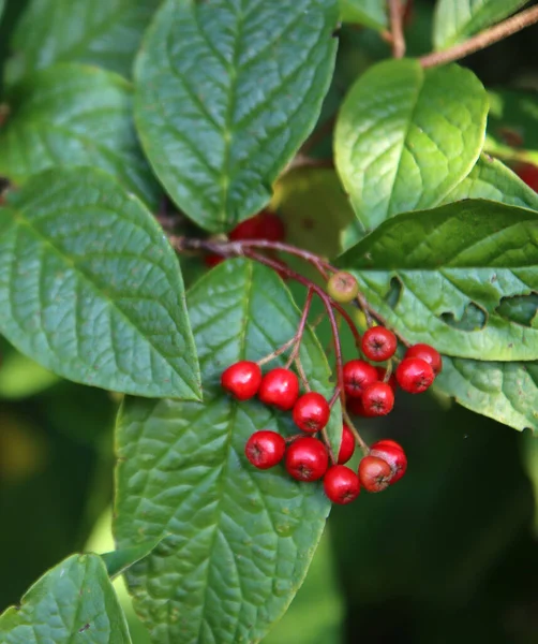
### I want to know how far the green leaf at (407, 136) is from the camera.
0.214 m from the camera.

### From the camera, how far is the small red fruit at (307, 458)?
Around 0.195 m.

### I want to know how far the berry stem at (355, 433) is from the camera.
The berry stem at (355, 433) sits about 0.206 m away.

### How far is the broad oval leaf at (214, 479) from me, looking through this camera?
Roughly 0.204 m.

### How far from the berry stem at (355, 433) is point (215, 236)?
0.054 m

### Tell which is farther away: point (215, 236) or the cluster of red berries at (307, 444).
My answer is point (215, 236).

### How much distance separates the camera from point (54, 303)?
Roughly 0.206 m.

